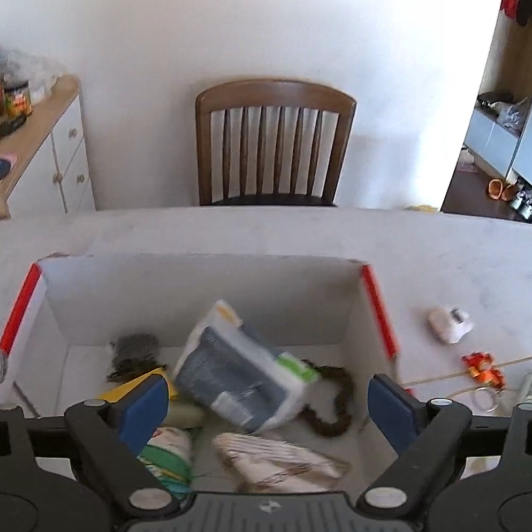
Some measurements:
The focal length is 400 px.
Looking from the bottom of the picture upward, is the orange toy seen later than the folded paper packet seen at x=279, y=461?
yes
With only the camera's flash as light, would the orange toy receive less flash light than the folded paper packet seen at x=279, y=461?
yes
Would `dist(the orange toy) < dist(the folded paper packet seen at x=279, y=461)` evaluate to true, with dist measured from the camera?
no
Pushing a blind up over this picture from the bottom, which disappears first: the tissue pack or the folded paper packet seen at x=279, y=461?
the folded paper packet
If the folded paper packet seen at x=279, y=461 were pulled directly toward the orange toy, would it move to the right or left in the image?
right
